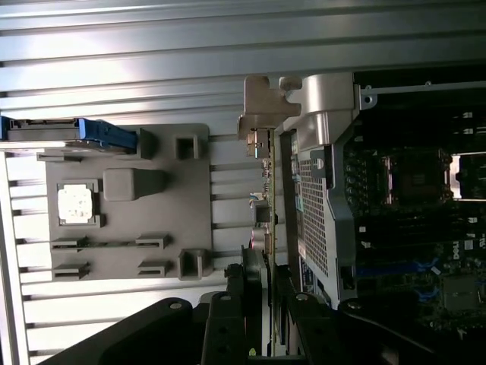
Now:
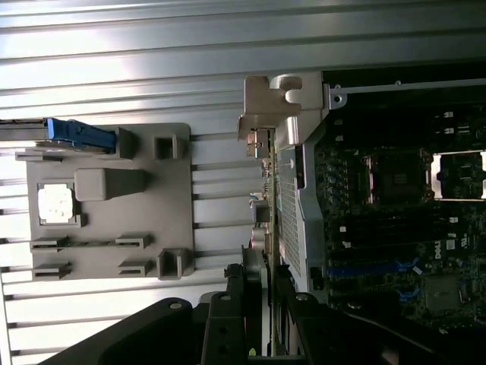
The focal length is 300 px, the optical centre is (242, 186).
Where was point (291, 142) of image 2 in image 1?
[320, 142]
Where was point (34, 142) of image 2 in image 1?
[64, 142]
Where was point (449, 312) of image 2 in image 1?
[467, 312]
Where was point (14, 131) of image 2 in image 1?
[45, 131]
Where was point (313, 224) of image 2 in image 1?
[343, 224]
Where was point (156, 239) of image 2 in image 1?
[175, 240]
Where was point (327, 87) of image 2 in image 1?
[358, 88]
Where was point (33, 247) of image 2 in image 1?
[52, 247]
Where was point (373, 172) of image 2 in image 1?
[392, 173]
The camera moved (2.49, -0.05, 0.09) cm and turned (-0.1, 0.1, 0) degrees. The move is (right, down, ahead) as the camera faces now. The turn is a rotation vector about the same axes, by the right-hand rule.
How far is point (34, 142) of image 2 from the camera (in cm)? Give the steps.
Same point in image 1: (64, 142)
Lens distortion: small
Corrected for the turn = (64, 142) rotated by (0.1, -0.1, 0) degrees = (63, 141)
Shift in x = 63 − 34 = 29 px
Pixels from centre = 63 − 242 = -179 px
Depth = (focal length × move right − pixels from centre × move ahead) ÷ shift = (300 × 2.49 − (-179) × 0.09) ÷ 29 = (747 − (-16.11)) ÷ 29 = 763.11 ÷ 29 = 26.3 cm
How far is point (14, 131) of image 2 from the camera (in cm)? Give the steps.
Same point in image 1: (45, 131)
Lens distortion: small
Corrected for the turn = (45, 131) rotated by (0.1, -0.1, 0) degrees = (44, 130)
Shift in x = 44 − 14 = 30 px
Pixels from centre = 44 − 242 = -198 px
Depth = (focal length × move right − pixels from centre × move ahead) ÷ shift = (300 × 2.49 − (-198) × 0.09) ÷ 30 = (747 − (-17.82)) ÷ 30 = 764.82 ÷ 30 = 25.5 cm
